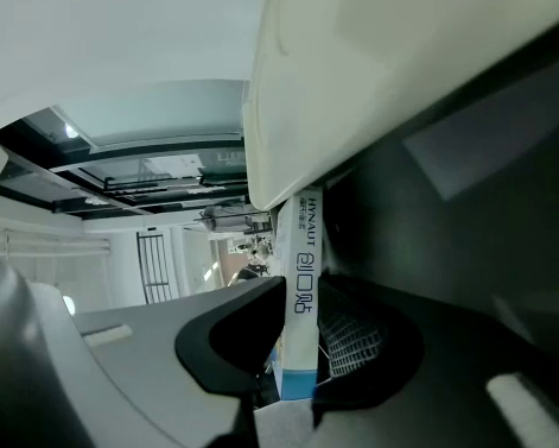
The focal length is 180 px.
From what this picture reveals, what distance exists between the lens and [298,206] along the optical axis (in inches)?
4.41

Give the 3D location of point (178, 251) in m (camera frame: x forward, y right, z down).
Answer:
(4.205, -2.437, 0.714)

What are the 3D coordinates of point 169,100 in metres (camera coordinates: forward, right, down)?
(0.779, -0.636, -0.644)

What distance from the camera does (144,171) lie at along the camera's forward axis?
1.551 meters

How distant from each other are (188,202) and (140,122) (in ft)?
6.817

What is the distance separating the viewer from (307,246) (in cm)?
11.0

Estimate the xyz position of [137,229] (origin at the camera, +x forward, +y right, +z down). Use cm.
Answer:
(336.1, -297.4, 22.9)

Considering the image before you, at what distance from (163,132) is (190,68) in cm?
99.4

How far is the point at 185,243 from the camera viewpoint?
4.266 meters

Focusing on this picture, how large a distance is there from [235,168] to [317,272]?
1917 mm

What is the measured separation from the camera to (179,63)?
0.972ft

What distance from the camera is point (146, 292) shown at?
4.170 meters

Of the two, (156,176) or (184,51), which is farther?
(156,176)

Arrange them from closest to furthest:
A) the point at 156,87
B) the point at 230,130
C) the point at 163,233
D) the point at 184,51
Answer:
the point at 184,51 < the point at 156,87 < the point at 230,130 < the point at 163,233

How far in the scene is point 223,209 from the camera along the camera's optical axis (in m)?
2.910

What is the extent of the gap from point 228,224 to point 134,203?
4.944 feet

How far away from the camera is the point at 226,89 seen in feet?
2.570

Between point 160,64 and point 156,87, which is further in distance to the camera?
point 156,87

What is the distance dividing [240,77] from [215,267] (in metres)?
4.629

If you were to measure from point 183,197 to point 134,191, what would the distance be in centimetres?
75.5

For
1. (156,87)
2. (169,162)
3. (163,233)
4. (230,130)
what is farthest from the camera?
(163,233)

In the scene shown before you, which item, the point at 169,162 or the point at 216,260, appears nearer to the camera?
the point at 169,162

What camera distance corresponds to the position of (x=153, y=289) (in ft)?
13.762
